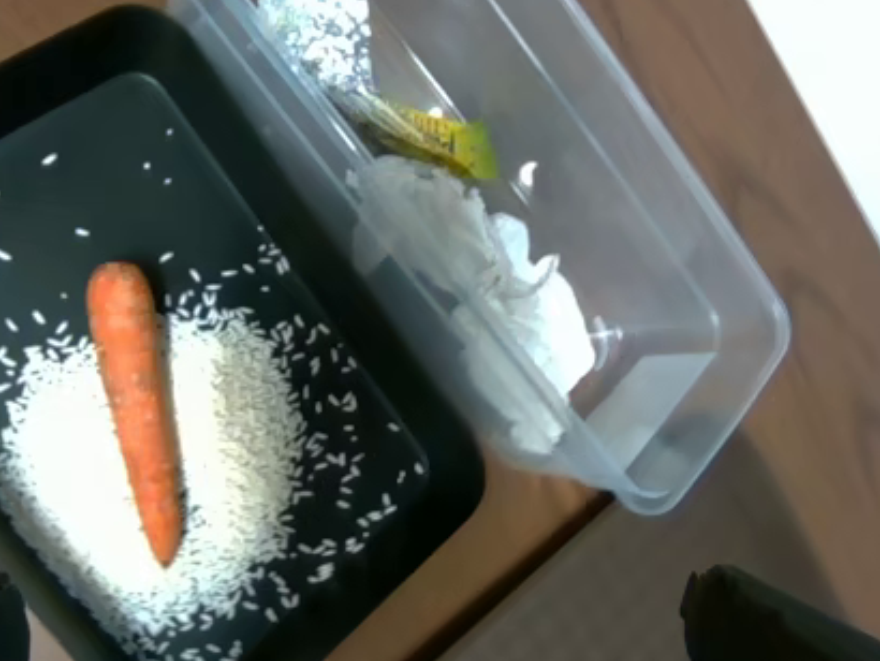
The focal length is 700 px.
Before I go further, how long is the carrot? -> approximately 13 centimetres
width of the carrot? -> approximately 2 centimetres
How far from the camera would you say the carrot is? -> approximately 29 centimetres
